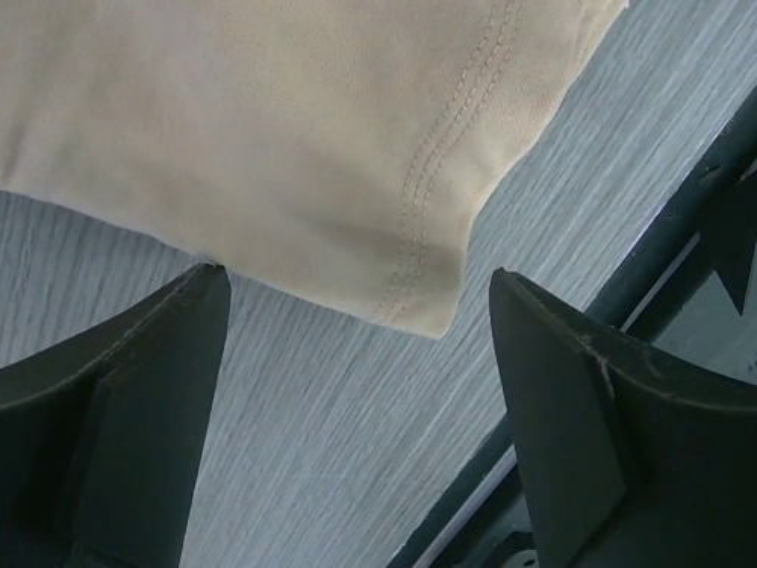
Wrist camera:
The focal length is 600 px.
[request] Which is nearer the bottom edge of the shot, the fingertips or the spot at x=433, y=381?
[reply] The spot at x=433, y=381 is closer to the bottom edge than the fingertips.
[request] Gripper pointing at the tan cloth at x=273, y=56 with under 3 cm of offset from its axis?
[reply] no
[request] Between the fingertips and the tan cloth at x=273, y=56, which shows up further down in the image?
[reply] The fingertips are further down in the image.
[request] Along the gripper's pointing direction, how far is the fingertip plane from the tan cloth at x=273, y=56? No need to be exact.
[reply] I'd say 3 cm.
